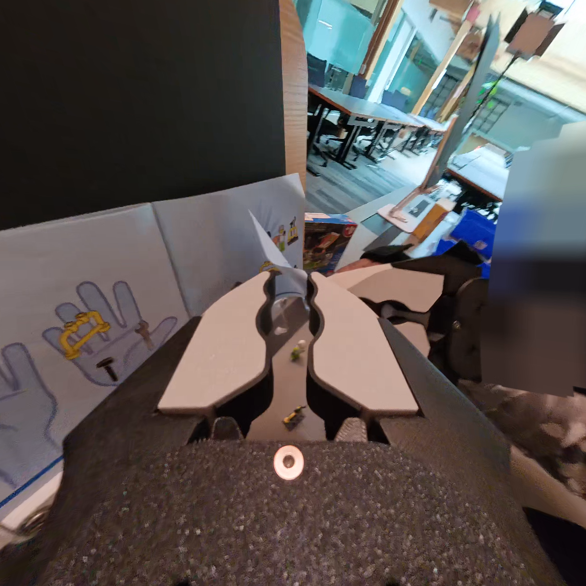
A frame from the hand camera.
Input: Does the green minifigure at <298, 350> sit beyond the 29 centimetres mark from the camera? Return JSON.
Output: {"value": true}
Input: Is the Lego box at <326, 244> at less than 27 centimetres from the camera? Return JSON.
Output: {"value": false}
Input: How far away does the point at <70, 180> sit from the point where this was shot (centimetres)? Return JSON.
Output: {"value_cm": 9.4}
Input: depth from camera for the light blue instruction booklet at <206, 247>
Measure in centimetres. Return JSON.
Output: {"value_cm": 15.2}
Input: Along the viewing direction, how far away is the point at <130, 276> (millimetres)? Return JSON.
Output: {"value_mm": 119}
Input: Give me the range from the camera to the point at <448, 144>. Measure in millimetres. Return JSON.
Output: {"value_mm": 835}
